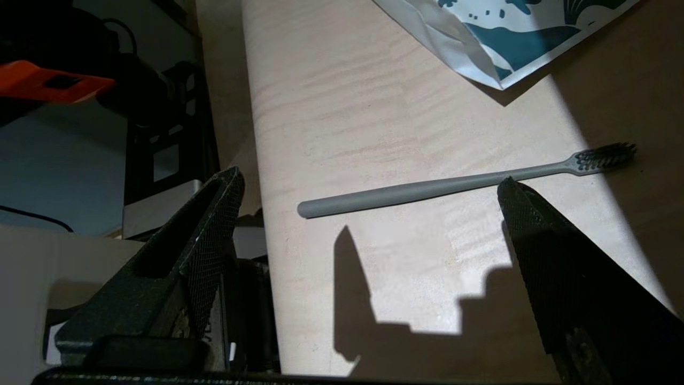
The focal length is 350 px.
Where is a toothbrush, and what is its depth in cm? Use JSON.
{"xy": [438, 187], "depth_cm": 19.3}
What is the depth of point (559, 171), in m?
0.174
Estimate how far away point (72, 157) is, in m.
0.865
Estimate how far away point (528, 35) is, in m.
0.185
